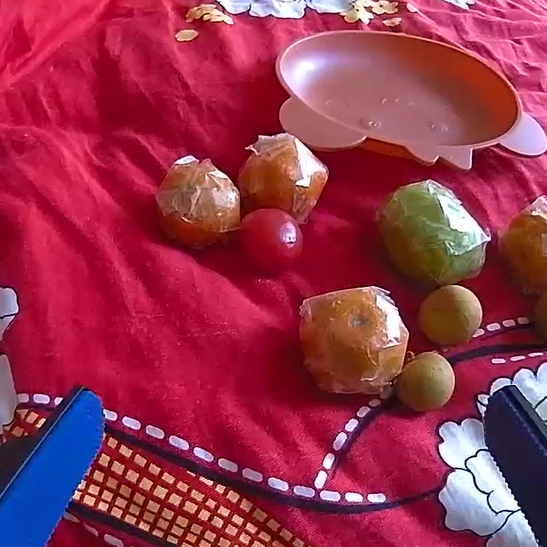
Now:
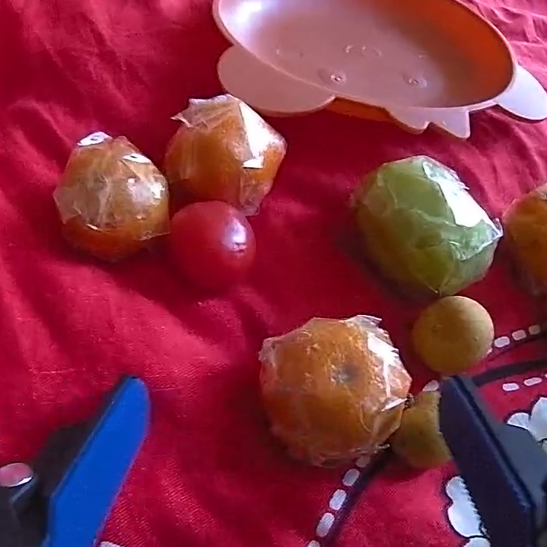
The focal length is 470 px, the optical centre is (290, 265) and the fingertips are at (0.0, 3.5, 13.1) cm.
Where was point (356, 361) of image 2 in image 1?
[367, 313]
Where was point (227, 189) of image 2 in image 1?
[284, 200]
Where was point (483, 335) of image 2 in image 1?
[471, 314]
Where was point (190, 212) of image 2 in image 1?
[256, 215]
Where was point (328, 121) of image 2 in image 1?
[362, 156]
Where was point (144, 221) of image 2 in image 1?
[222, 218]
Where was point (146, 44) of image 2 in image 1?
[223, 92]
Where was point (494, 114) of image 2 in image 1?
[498, 152]
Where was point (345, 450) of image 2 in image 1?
[357, 378]
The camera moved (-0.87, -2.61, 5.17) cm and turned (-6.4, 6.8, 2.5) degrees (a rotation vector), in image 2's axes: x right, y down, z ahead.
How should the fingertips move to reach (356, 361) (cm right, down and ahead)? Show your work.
Match in image 1: (367, 313)
Lens distortion: small
With the camera's turn undone = (367, 313) rotated by (6.4, -6.8, -2.5) degrees = (311, 258)
Shift in y = 258 − 361 = -103 px
Pixels from centre = 258 − 265 = -7 px
Depth = (focal length × move down − pixels from centre × move ahead) ÷ shift = (470 × (-2.61) − (-7) × 5.17) ÷ (-103) = (-1226.7 − (-36.19)) ÷ (-103) = -1190.51 ÷ (-103) = 11.6 cm
Right of the camera = (x − centre x) × depth ÷ focal length = (356 − 290) × 11.6 ÷ 470 = 1.6 cm
Down from the camera = (y − centre y) × depth ÷ focal length = (361 − 265) × 11.6 ÷ 470 = 2.4 cm
From the fingertips = (right, down, depth) − fingertips = (1.6, 2.4, 11.6) − (0.0, 3.5, 13.1) = (1.6, -1.1, -1.5) cm
If I closed now, would that point be between the fingertips? maybe
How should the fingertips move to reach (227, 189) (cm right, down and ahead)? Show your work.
Match in image 1: (284, 200)
Lens distortion: small
With the camera's turn undone = (284, 200) rotated by (6.4, -6.8, -2.5) degrees = (223, 146)
Shift in y = 146 − 189 = -43 px
Pixels from centre = 146 − 265 = -119 px
Depth = (focal length × move down − pixels from centre × move ahead) ÷ shift = (470 × (-2.61) − (-119) × 5.17) ÷ (-43) = (-1226.7 − (-615.23)) ÷ (-43) = -611.47 ÷ (-43) = 14.2 cm
Right of the camera = (x − centre x) × depth ÷ focal length = (227 − 290) × 14.2 ÷ 470 = -1.9 cm
Down from the camera = (y − centre y) × depth ÷ focal length = (189 − 265) × 14.2 ÷ 470 = -2.3 cm
From the fingertips = (right, down, depth) − fingertips = (-1.9, -2.3, 14.2) − (0.0, 3.5, 13.1) = (-1.9, -5.8, 1.1) cm
If I closed now, would that point be between the fingertips? no
